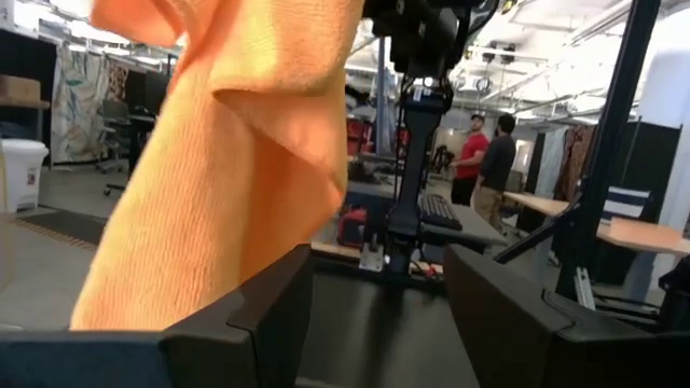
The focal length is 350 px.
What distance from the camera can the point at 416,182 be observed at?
70.5 centimetres

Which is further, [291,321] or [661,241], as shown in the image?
[661,241]

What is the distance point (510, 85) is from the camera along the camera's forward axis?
16.459 feet

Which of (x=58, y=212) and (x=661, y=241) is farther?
(x=58, y=212)

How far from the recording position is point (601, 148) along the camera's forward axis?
704 millimetres

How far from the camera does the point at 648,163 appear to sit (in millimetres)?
3363

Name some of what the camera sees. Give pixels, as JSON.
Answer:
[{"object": "hanging towel", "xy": [238, 162]}]

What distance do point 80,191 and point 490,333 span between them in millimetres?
4810

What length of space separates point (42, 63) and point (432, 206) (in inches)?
177.38

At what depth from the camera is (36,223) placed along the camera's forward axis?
2.85m

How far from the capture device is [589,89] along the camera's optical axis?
457.9 centimetres

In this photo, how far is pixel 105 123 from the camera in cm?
469.1

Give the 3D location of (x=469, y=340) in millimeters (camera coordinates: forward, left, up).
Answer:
(87, -31, -36)

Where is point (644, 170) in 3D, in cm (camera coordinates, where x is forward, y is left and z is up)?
(337.4, -289.3, 25.8)

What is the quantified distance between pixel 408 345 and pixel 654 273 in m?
2.34

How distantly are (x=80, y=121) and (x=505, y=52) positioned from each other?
18.959ft

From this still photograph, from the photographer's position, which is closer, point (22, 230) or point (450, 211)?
point (450, 211)

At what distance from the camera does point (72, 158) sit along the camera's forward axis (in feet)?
14.45
